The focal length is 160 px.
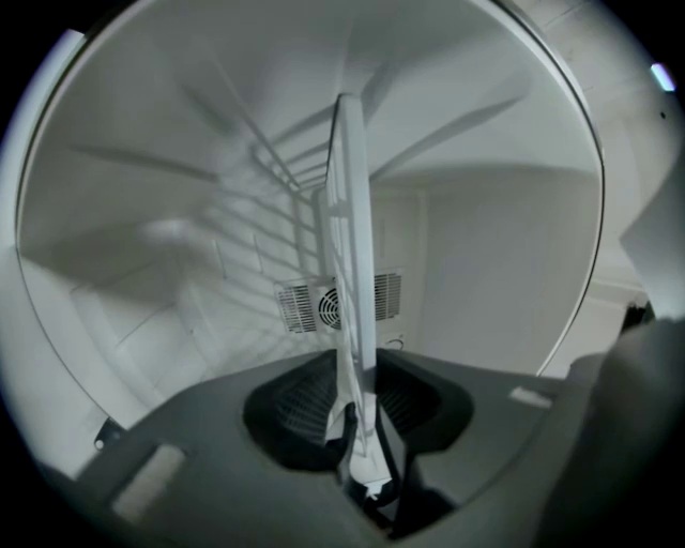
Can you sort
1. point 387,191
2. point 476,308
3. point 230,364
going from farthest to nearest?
1. point 230,364
2. point 387,191
3. point 476,308

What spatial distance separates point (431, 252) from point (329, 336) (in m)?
0.218

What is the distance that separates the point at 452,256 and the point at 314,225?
0.183m

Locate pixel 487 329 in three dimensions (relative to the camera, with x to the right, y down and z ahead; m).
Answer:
(0.151, 0.062, 0.137)

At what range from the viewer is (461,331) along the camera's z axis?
0.176 meters

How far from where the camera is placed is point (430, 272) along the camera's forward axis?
0.779ft

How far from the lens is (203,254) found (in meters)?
0.187

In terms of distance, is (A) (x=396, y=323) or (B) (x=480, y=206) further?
(A) (x=396, y=323)

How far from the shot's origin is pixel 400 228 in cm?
22.5

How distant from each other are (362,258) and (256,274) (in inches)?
7.92

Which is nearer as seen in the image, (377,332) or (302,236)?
(302,236)

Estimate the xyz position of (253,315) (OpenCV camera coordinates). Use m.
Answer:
(-0.151, 0.069, 0.232)

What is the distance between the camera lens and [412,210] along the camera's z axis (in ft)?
0.713

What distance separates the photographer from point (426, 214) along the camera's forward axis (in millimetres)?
220

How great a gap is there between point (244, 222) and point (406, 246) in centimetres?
23.1

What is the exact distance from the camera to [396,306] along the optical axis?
0.272 meters

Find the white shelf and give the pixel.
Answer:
(351, 213)

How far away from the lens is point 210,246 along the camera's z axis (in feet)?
0.611
